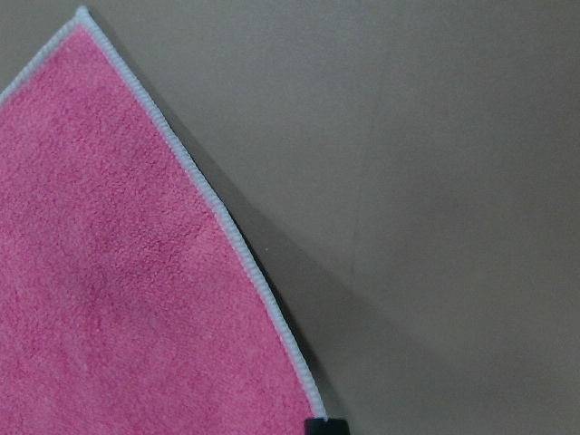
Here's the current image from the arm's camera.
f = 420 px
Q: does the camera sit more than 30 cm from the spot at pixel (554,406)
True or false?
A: False.
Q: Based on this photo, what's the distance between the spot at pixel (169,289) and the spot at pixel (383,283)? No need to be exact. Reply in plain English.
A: Roughly 10 cm in a straight line.
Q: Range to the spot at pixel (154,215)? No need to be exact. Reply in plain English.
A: The camera is 20 cm from the spot at pixel (154,215).
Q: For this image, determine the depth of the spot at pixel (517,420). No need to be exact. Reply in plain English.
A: Somewhere near 17 cm.
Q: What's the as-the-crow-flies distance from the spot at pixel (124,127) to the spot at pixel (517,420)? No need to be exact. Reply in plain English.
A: The distance is about 22 cm.
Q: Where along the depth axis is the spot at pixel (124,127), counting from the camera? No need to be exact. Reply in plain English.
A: Roughly 21 cm from the viewpoint.
